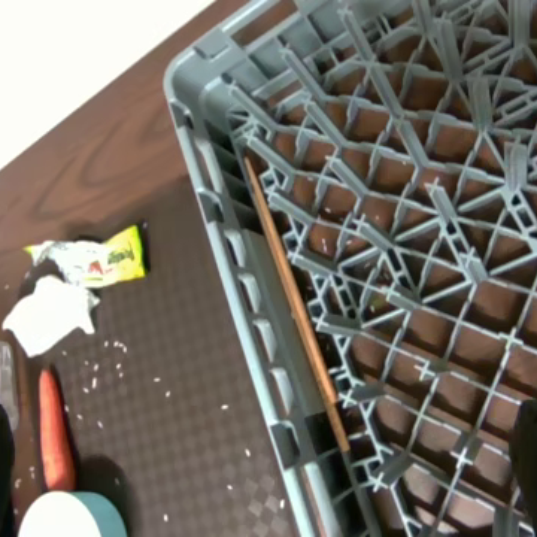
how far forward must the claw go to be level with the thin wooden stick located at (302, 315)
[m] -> 0.284 meters
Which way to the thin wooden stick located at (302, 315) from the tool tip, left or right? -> right
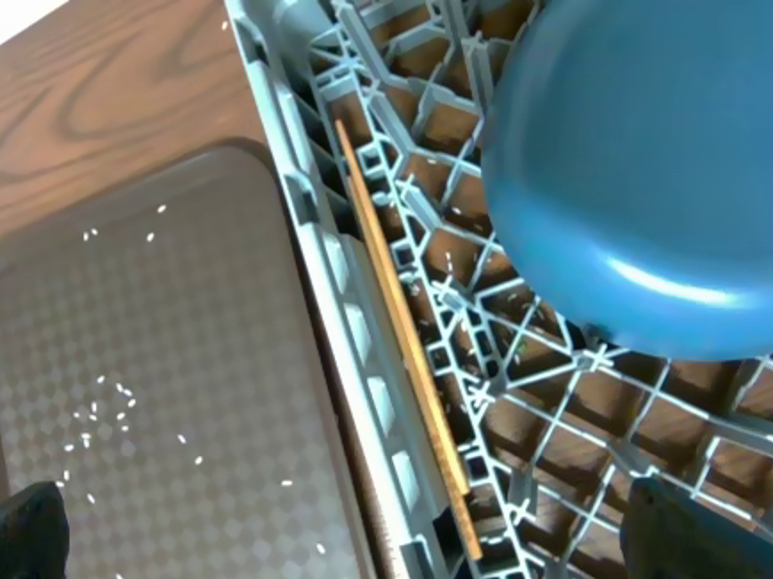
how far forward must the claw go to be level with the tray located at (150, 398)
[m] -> 0.285 meters
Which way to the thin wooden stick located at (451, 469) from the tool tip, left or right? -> right
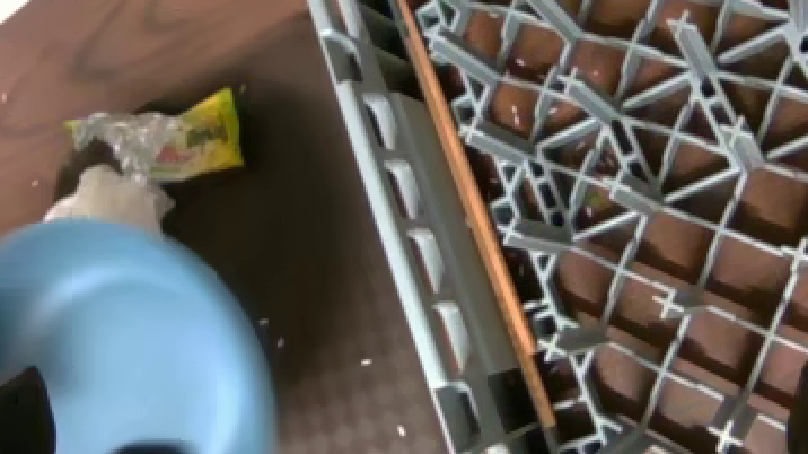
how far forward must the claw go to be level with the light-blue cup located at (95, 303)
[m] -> 0.266 meters
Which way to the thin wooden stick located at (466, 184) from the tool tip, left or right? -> right
